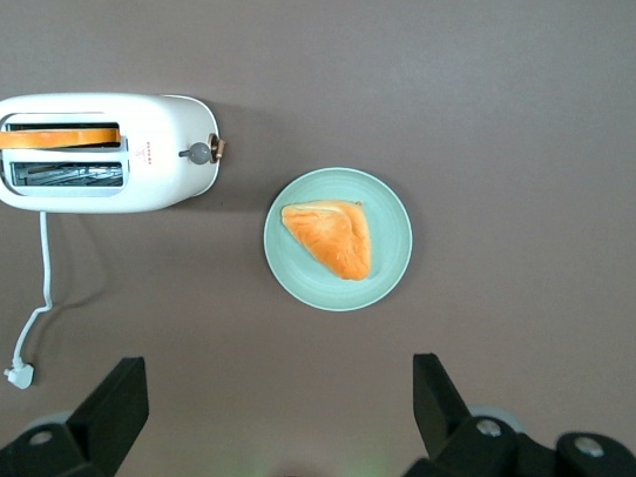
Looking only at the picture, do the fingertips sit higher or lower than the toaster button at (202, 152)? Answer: The fingertips are lower in the picture.
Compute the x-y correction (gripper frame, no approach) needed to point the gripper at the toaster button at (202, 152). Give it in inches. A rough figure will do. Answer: You'd move 4 in left and 2 in up.
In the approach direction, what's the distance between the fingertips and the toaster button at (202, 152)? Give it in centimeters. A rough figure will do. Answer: The toaster button at (202, 152) is 35 cm ahead.
